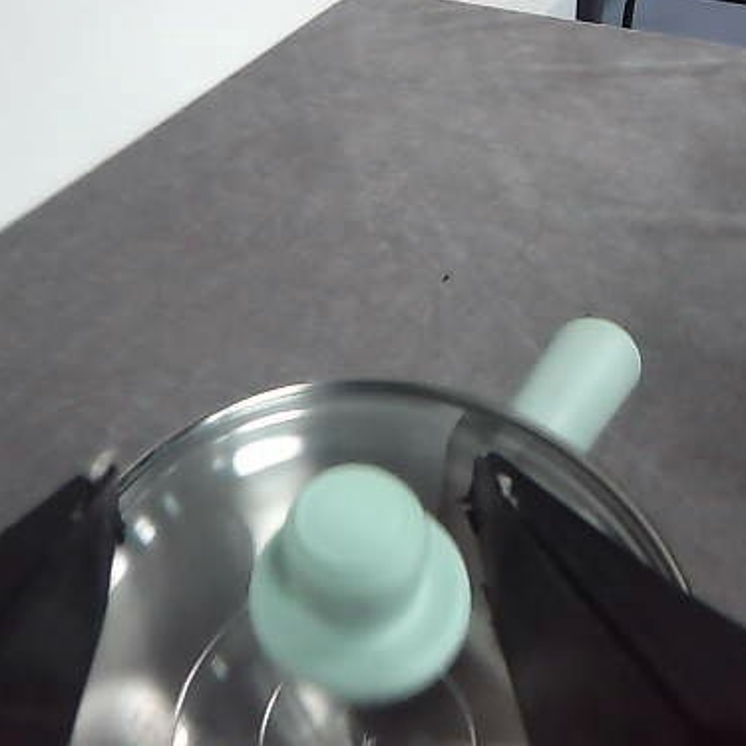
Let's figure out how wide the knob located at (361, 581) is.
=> About 4.6 cm, judging by the image.
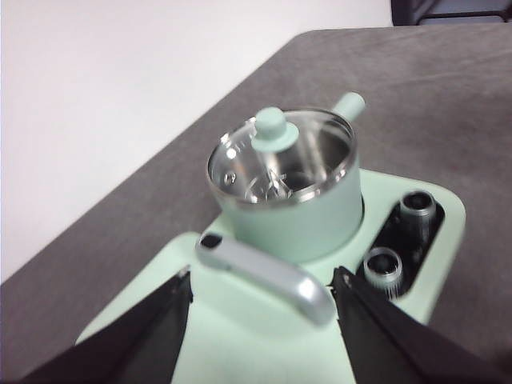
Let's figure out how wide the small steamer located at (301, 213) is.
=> About 14.3 cm, judging by the image.
